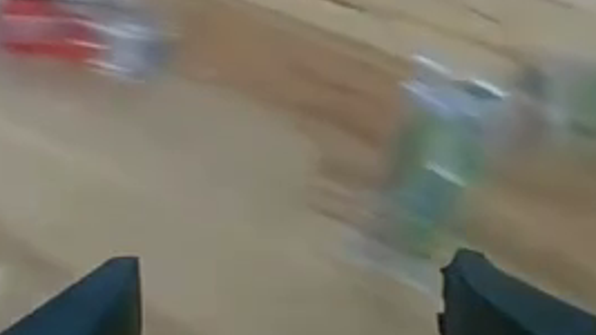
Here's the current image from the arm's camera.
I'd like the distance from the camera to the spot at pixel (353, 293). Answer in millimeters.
Roughly 239 mm.
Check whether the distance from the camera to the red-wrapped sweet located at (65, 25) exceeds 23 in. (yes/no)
No.
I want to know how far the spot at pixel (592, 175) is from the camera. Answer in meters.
Roughly 0.239 m.
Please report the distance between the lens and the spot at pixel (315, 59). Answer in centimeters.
Roughly 25.5 cm.
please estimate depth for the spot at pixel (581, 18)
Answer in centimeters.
Roughly 24.9 cm.
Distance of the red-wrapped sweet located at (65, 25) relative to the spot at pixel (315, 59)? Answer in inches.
Roughly 3.7 in.
